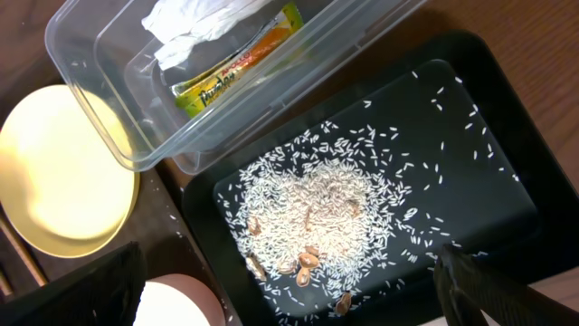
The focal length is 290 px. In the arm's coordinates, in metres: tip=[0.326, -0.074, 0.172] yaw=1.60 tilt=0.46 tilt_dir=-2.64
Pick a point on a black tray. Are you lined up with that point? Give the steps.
Black tray: at (531, 245)
Going straight down, the gripper lands at: (330, 196)
Gap right in the image: about 0.160 m
Gap up in the image: about -0.033 m
Image right, in the arm's axes = (cos(yaw), sin(yaw)) = (cos(1.60), sin(1.60)) = (-0.029, 1.000)
Image up, in the arm's axes = (-sin(yaw), cos(yaw)) = (-1.000, -0.029)
Move = gap right * image right + gap up * image up = 0.160 * (-0.029, 1.000) + (-0.033) * (-1.000, -0.029) = (0.028, 0.161) m
Goal = tip + move = (0.326, -0.074) + (0.028, 0.161) = (0.354, 0.087) m
Length of the move = sqrt(0.028^2 + 0.161^2) = 0.163 m
Lined up (within 0.02 m)? 0.163 >= 0.02, so no
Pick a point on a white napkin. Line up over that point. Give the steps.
White napkin: at (185, 23)
Going straight down, the gripper lands at: (330, 196)
Gap right in the image: about -0.127 m
Gap up in the image: about 0.155 m
Image right, in the arm's axes = (cos(yaw), sin(yaw)) = (cos(1.60), sin(1.60)) = (-0.029, 1.000)
Image up, in the arm's axes = (-sin(yaw), cos(yaw)) = (-1.000, -0.029)
Move = gap right * image right + gap up * image up = -0.127 * (-0.029, 1.000) + 0.155 * (-1.000, -0.029) = (-0.151, -0.131) m
Goal = tip + move = (0.326, -0.074) + (-0.151, -0.131) = (0.175, -0.205) m
Length of the move = sqrt((-0.151)^2 + (-0.131)^2) = 0.200 m
Lined up already (within 0.02 m)? 0.200 >= 0.02, so no
